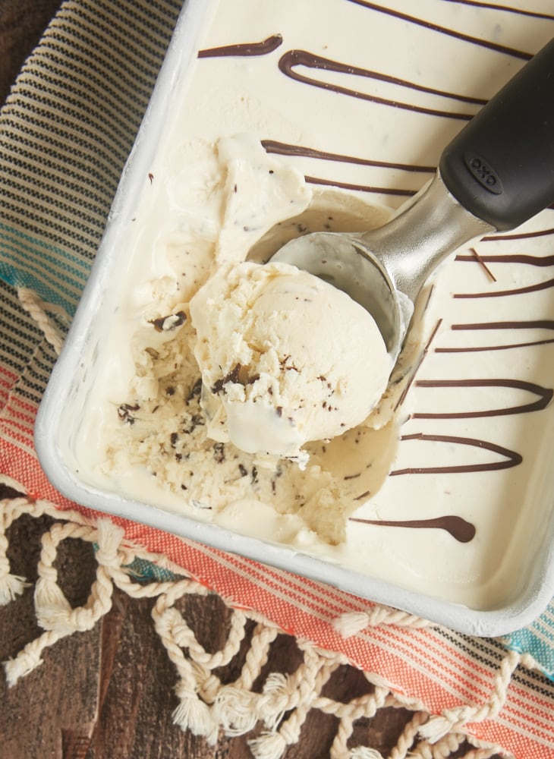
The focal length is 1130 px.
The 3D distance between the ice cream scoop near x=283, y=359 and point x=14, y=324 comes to 11.8 centimeters.
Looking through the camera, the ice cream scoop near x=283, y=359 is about 33.0 centimeters away.
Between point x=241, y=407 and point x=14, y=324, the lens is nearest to point x=241, y=407.
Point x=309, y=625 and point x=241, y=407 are 11.1 centimeters apart.
